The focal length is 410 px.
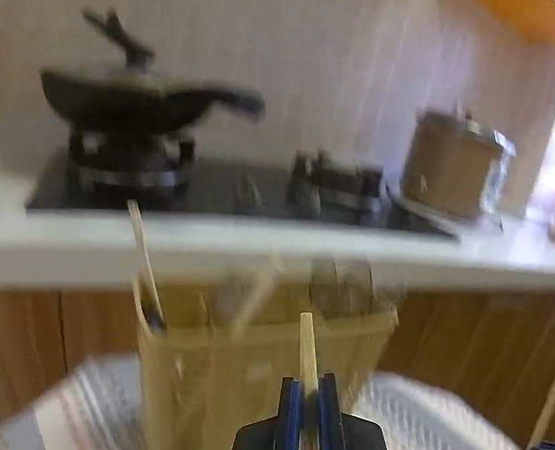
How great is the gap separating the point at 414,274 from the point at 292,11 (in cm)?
74.1

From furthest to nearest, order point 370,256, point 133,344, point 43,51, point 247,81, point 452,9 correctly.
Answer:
point 452,9
point 247,81
point 43,51
point 370,256
point 133,344

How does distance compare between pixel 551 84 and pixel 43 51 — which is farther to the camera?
pixel 551 84

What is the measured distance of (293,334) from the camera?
251 millimetres

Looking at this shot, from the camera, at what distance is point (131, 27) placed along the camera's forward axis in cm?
82.7

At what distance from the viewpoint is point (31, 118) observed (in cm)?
80.7

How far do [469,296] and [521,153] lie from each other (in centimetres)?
91.9

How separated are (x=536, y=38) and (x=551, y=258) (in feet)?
2.92

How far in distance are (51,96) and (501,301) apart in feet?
2.96

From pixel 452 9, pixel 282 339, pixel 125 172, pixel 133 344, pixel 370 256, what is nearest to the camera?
pixel 282 339

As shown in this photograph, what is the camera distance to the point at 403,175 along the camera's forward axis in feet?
3.39

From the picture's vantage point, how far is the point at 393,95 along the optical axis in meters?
1.15

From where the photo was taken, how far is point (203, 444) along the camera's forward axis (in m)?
0.27

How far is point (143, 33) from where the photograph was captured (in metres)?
0.84

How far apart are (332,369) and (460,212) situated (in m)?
0.78

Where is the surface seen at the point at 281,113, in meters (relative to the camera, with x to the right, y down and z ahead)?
(0.008, -0.290, 1.045)

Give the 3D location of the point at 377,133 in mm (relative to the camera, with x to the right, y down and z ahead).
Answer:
(289, -275, 1174)

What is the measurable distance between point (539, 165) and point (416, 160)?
62.0 cm

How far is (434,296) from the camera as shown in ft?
2.12

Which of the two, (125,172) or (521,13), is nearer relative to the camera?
(125,172)

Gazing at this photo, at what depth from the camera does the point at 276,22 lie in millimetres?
948

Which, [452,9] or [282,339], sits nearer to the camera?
[282,339]

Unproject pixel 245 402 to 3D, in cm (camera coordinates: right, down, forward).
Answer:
(-2.3, 12.0, 26.4)
